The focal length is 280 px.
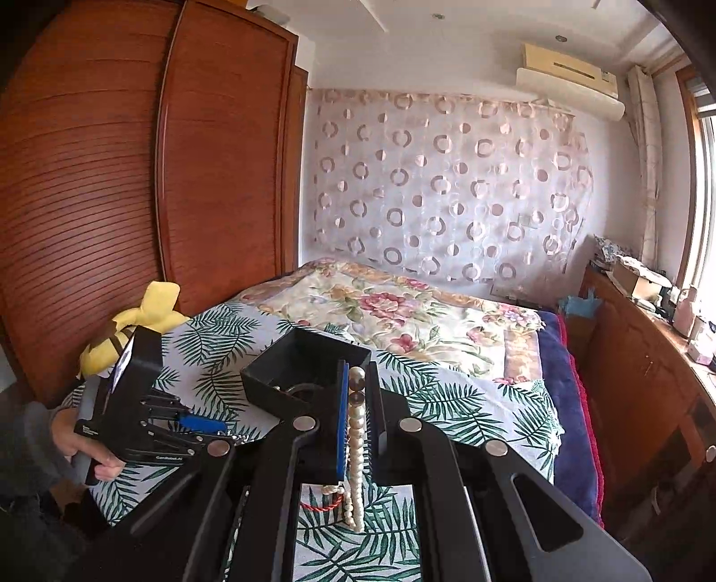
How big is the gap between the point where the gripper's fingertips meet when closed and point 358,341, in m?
0.848

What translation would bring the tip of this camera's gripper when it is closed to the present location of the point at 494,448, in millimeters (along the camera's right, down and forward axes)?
(38, 6, -65)

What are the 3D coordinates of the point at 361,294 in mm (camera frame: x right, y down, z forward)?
(25, -38, 1356)

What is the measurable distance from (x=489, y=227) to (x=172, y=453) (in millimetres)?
2128

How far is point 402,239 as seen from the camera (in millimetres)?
2149

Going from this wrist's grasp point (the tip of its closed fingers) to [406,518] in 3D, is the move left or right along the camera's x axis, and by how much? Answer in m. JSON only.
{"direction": "right", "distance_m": 0.048}

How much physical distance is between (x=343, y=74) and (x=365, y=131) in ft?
2.075

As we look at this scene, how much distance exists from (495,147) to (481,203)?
45.8cm

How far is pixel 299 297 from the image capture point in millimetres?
1200

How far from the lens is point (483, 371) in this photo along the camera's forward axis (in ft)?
2.770

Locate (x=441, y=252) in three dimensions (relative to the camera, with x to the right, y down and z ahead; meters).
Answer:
(0.658, -0.385, 2.063)

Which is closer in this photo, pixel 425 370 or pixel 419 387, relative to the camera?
pixel 419 387

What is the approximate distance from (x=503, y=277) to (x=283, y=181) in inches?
66.29

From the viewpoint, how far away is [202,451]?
61 millimetres

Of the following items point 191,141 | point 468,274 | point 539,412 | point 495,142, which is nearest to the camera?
point 539,412

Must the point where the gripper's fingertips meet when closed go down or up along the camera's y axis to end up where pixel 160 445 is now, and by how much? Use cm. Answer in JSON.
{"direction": "down", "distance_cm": 9.3}

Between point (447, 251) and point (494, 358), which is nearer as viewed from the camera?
point (494, 358)

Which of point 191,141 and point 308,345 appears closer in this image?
point 308,345

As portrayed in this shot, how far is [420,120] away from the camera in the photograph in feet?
5.632

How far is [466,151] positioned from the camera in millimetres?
1682

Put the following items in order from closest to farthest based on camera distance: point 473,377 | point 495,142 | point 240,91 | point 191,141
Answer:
point 473,377
point 191,141
point 240,91
point 495,142

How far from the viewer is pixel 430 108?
1.650 m

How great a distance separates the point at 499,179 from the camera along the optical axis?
1.659m

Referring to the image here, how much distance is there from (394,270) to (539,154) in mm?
1519

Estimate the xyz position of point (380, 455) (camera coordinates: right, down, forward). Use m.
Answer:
(0.007, 0.044, 0.070)

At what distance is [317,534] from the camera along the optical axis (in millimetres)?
188

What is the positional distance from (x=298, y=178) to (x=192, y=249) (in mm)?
1522
